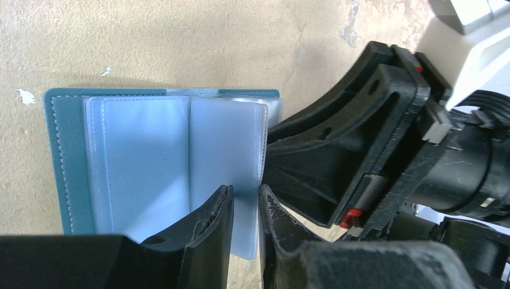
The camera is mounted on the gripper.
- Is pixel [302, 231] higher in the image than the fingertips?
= no
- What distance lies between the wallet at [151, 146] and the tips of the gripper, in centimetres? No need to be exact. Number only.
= 6
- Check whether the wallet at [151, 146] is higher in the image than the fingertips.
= yes
